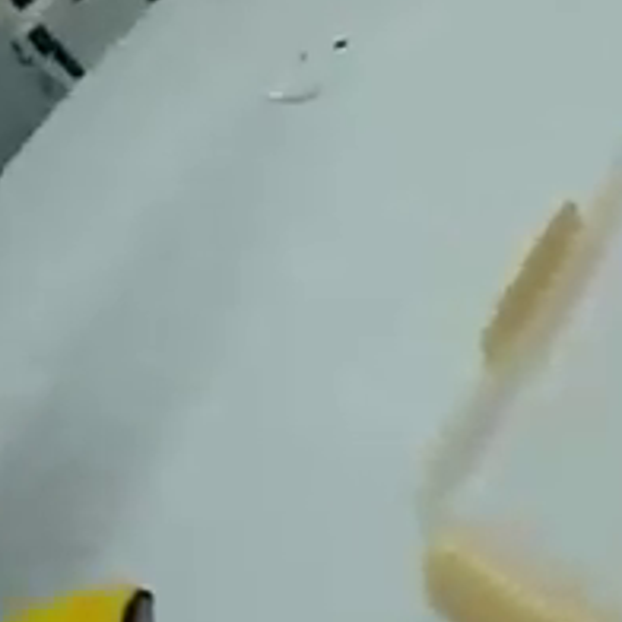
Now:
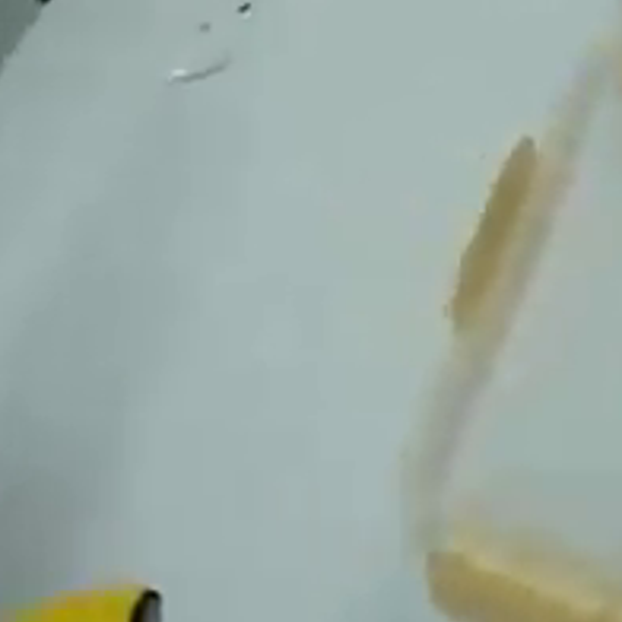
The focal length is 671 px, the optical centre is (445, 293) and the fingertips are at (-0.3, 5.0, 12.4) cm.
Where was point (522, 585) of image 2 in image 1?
[508, 599]
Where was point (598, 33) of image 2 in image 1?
out of view
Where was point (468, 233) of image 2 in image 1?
[512, 272]
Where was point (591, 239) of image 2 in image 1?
[619, 301]
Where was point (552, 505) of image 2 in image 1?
[546, 529]
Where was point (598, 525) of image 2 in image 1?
[583, 551]
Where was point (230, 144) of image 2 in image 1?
[310, 168]
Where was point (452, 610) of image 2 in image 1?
[446, 618]
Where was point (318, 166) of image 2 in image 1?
[388, 200]
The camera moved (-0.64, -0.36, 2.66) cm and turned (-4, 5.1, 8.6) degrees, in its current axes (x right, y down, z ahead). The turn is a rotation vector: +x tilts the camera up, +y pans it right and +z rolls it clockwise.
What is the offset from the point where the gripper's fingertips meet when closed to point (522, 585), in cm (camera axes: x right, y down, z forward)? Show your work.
In image 1: (508, 599)
Lens distortion: large, but it has little effect on this depth
With the camera's turn undone = (508, 599) rotated by (4, -5.1, -8.6) degrees = (487, 534)
Disparity in y = 534 - 585 = -51 px
Pixels from centre = 534 - 293 = 241 px
Depth = (focal length * move down - pixels from centre * move ahead) / disparity = (671 * (-0.36) - 241 * 2.66) / (-51) = (-241.56 - 641.06) / (-51) = -882.62 / (-51) = 17.3 cm
Right of the camera ~ 2.1 cm
Down from the camera ~ 8.1 cm
From the fingertips = (right, down, depth) - fingertips = (2.1, 8.1, 17.3) - (-0.3, 5.0, 12.4) = (2.4, 3.1, 4.9) cm
Between the fingers? no
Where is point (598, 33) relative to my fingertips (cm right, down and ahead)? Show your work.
In image 1: out of view, so can't triangulate
Estimated depth ~ 24.5 cm
Right of the camera ~ 6.0 cm
Down from the camera ~ -10.2 cm
From the fingertips = (right, down, depth) - fingertips = (6.0, -10.2, 24.5) - (-0.3, 5.0, 12.4) = (6.3, -15.2, 12.1) cm
Between the fingers? no
